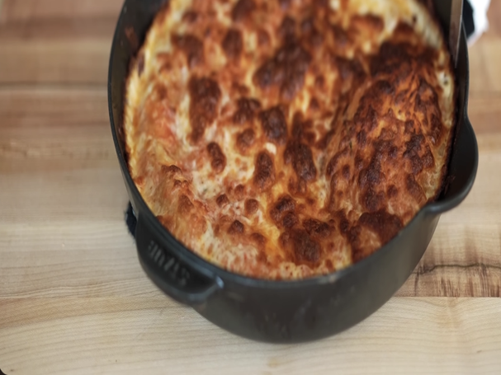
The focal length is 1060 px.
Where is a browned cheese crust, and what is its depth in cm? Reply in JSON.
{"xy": [290, 107], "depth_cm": 78.4}
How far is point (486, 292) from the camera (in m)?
0.73
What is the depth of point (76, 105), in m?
0.83
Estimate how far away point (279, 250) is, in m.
0.70
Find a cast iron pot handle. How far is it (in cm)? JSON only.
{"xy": [172, 268], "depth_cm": 63.2}
